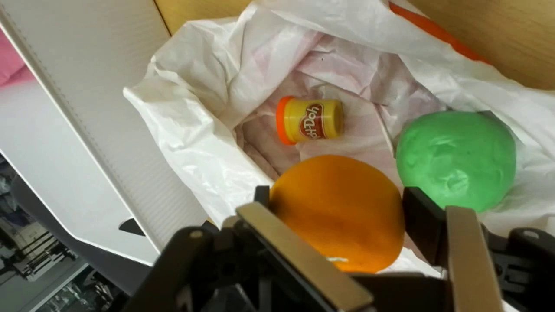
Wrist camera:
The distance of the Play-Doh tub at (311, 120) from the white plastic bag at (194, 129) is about 10.8 cm.
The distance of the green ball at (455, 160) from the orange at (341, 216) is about 12.1 cm.
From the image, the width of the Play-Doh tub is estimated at 3.8 cm.
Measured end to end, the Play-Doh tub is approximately 6.5 cm.
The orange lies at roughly 13.3 cm from the camera.
